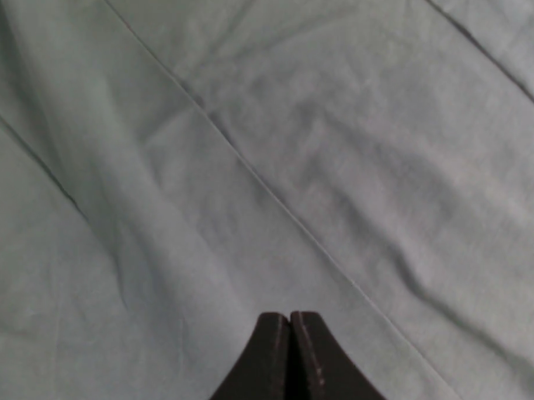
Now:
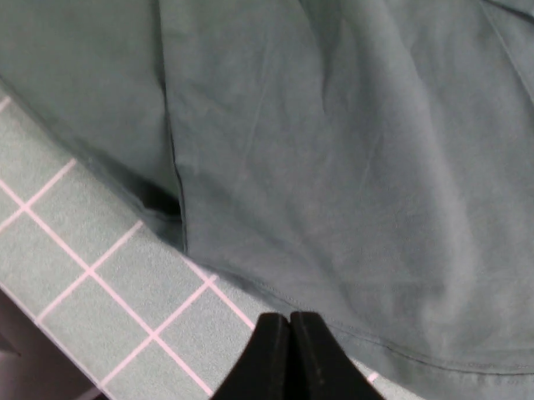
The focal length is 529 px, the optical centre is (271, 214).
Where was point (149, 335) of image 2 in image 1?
out of view
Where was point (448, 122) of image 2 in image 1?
[250, 285]
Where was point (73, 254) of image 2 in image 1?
out of view
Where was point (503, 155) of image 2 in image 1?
[309, 302]
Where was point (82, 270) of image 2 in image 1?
out of view
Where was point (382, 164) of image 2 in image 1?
[196, 346]
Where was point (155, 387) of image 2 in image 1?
out of view
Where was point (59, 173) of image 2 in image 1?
out of view
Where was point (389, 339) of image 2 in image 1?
out of view
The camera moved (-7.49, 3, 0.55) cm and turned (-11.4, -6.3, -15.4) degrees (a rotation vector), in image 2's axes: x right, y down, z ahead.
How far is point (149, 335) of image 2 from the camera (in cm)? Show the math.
Match in image 1: out of view, so can't triangulate
Depth by eye: about 27.8 cm
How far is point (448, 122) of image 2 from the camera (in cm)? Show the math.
Match in image 1: (250, 285)
Lens distortion: small
Without the rotation = (250, 285) rotated by (11.4, 6.3, 15.4) degrees = (304, 180)
Shift in x = 304 - 448 = -144 px
Pixels from centre = 304 - 271 = 33 px
Depth = (focal length * move right - pixels from centre * move ahead) / shift = (529 * (-7.49) - 33 * 0.55) / (-144) = (-3962.21 - 18.15) / (-144) = -3980.36 / (-144) = 27.6 cm
